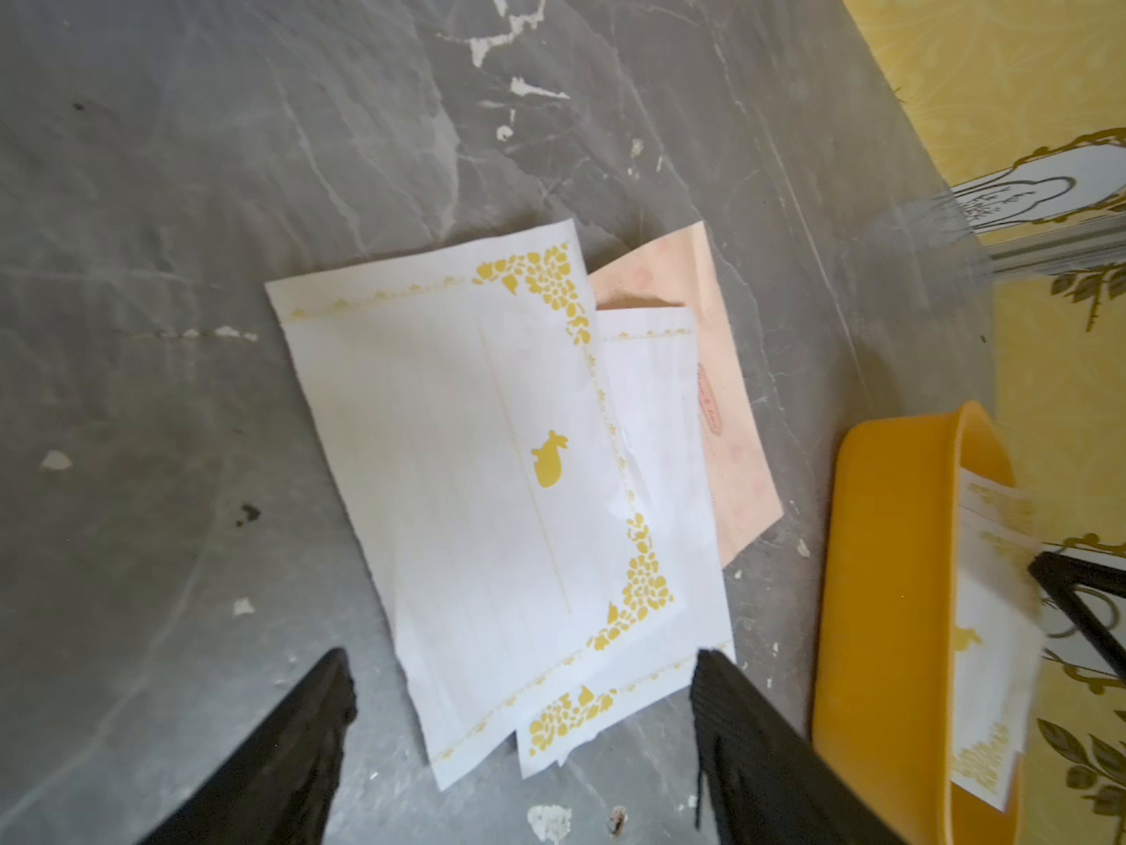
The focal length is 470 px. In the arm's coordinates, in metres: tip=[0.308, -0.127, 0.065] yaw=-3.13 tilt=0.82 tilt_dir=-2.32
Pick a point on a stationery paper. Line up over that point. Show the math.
Stationery paper: pixel (445, 347)
Where the gripper would land: (410, 608)
Gap right in the image: about 0.010 m
Gap up in the image: about 0.073 m
Image right, in the arm's axes = (cos(yaw), sin(yaw)) = (cos(-3.13), sin(-3.13)) = (-1.000, -0.012)
Image up, in the arm's axes = (-sin(yaw), cos(yaw)) = (0.012, -1.000)
Move = gap right * image right + gap up * image up = 0.010 * (-1.000, -0.012) + 0.073 * (0.012, -1.000) = (-0.009, -0.073) m
Target = tip + move = (0.308, -0.127) + (-0.009, -0.073) = (0.299, -0.200) m
Length of the move = sqrt((-0.009)^2 + (-0.073)^2) = 0.074 m
Lined up already (within 0.02 m)? 0.074 >= 0.02, so no
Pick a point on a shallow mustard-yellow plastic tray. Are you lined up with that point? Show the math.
Shallow mustard-yellow plastic tray: pixel (886, 655)
Where the gripper would land: (410, 608)
Gap right in the image: about 0.246 m
Gap up in the image: about -0.057 m
Image right, in the arm's axes = (cos(yaw), sin(yaw)) = (cos(-3.13), sin(-3.13)) = (-1.000, -0.012)
Image up, in the arm's axes = (-sin(yaw), cos(yaw)) = (0.012, -1.000)
Move = gap right * image right + gap up * image up = 0.246 * (-1.000, -0.012) + (-0.057) * (0.012, -1.000) = (-0.247, 0.054) m
Target = tip + move = (0.308, -0.127) + (-0.247, 0.054) = (0.061, -0.073) m
Length of the move = sqrt((-0.247)^2 + 0.054^2) = 0.253 m
Lined up (within 0.02 m)? 0.253 >= 0.02, so no
